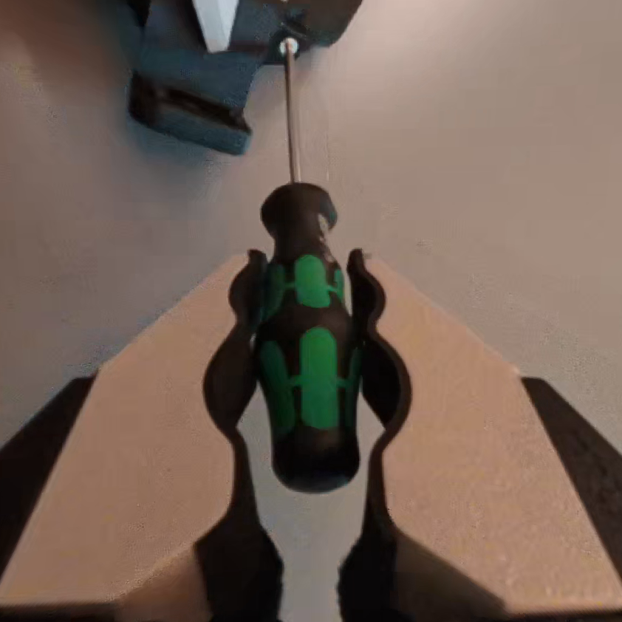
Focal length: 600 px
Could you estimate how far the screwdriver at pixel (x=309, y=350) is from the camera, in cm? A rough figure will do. 10
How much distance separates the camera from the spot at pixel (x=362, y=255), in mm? 139
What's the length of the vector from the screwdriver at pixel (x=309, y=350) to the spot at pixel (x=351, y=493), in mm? 101
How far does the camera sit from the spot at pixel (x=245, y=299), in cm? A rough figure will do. 12
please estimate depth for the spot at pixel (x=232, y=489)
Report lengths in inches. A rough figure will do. 3
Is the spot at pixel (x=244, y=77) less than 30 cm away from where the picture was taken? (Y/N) Y
